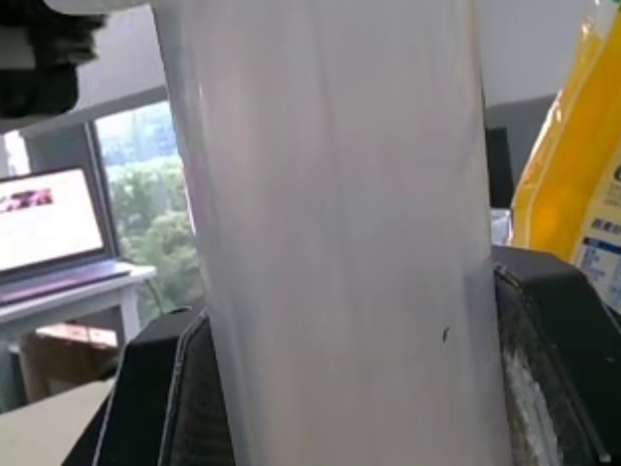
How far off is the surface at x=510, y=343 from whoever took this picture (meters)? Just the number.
0.083
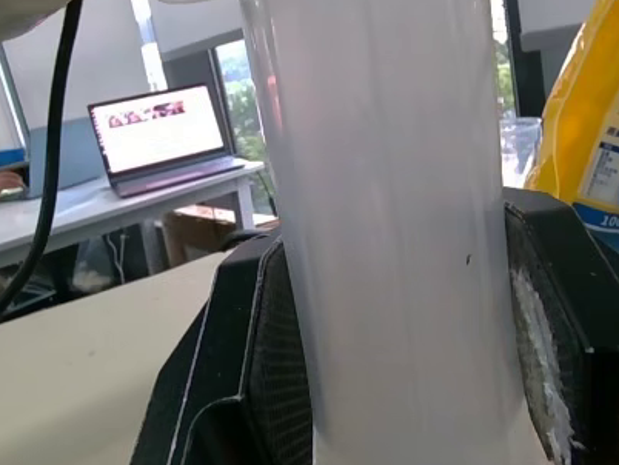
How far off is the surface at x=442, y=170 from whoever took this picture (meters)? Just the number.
0.075
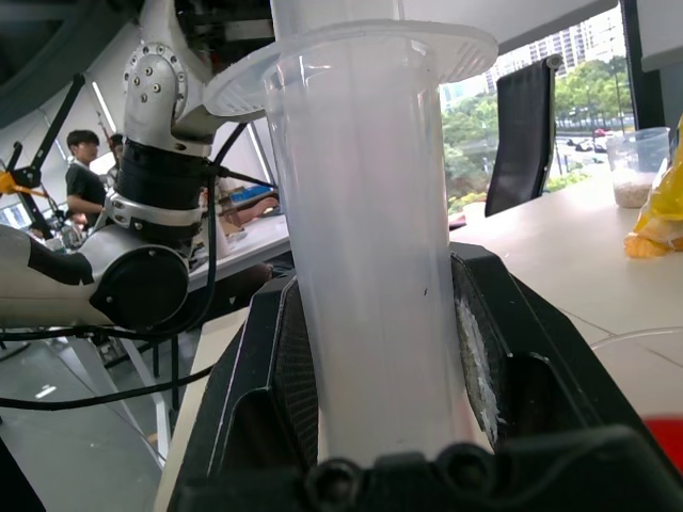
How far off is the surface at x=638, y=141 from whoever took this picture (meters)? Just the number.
0.572
